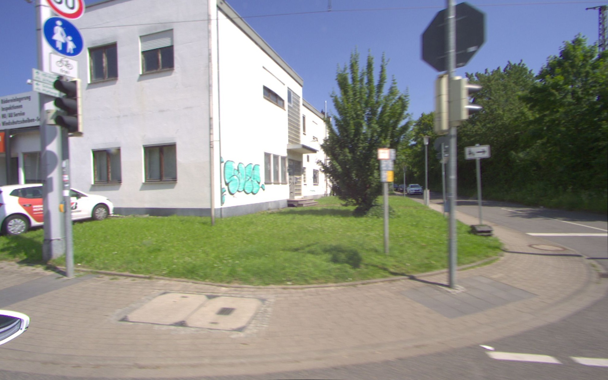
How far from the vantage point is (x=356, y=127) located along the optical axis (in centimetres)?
1169

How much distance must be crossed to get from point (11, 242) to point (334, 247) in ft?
24.7

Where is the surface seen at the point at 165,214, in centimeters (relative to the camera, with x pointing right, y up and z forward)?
(-558, -71, 1246)

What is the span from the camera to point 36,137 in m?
14.8

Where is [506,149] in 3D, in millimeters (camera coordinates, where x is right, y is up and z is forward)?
(18862, 4124, 28960)

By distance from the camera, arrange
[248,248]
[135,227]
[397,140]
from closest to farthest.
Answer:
[248,248], [135,227], [397,140]

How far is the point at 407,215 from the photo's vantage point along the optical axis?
1309 cm

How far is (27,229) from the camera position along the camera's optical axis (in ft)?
29.8

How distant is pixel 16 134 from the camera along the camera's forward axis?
15.0 m

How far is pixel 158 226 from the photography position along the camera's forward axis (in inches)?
340

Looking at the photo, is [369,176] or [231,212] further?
[231,212]

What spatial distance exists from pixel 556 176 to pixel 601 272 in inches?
840

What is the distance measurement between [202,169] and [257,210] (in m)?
3.88

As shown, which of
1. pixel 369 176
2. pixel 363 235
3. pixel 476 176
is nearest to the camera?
pixel 363 235

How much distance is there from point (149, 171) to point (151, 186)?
0.67 m

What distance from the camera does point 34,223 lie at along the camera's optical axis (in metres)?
9.28

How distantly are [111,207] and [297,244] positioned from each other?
8.62 m

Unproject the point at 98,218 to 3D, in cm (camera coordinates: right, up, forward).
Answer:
(-744, -80, 1121)

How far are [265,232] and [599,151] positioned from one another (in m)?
22.2

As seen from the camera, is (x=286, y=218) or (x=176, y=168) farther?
(x=176, y=168)

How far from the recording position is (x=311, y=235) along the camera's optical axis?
7.73m

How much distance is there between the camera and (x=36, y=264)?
590 centimetres

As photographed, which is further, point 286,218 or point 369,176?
point 369,176
